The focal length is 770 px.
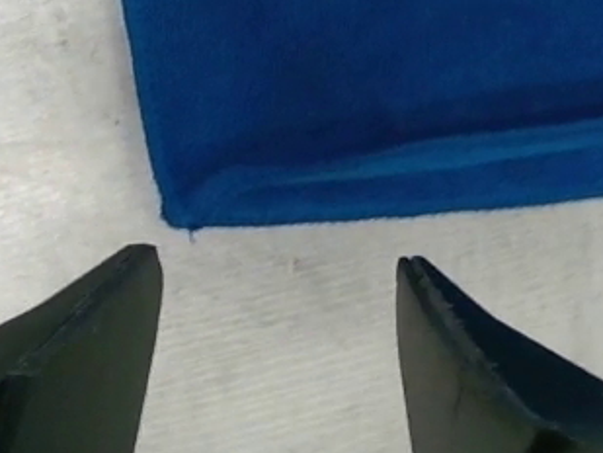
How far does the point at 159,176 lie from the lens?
22.1 centimetres

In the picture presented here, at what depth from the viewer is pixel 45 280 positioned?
9.24 inches

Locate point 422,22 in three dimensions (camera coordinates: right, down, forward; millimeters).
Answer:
(34, -57, 212)

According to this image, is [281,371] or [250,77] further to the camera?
[281,371]

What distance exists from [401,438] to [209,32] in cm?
16.4

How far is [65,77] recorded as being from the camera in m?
0.209

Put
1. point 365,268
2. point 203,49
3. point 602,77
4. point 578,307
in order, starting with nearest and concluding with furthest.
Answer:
point 203,49 → point 602,77 → point 365,268 → point 578,307

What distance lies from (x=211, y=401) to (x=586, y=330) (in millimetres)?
135

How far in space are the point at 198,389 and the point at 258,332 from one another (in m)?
0.029

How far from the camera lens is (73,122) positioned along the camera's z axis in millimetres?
215

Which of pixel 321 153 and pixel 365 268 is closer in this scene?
pixel 321 153

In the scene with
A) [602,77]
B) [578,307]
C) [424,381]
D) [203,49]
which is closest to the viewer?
[424,381]

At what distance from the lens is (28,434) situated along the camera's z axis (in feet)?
0.261

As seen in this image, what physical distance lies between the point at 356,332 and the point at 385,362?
0.056 feet

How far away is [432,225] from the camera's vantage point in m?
0.248

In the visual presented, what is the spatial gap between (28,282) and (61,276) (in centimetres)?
1.0

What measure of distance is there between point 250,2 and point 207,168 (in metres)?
0.049

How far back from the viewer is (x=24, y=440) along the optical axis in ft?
0.257

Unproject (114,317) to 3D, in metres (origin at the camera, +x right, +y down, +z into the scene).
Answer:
(-0.027, 0.013, 0.112)

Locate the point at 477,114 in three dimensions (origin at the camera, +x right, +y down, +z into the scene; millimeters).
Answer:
(52, -33, 227)

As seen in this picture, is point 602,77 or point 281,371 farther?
point 281,371

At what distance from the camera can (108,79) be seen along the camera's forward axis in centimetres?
21.1

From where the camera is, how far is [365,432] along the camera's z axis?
281 mm
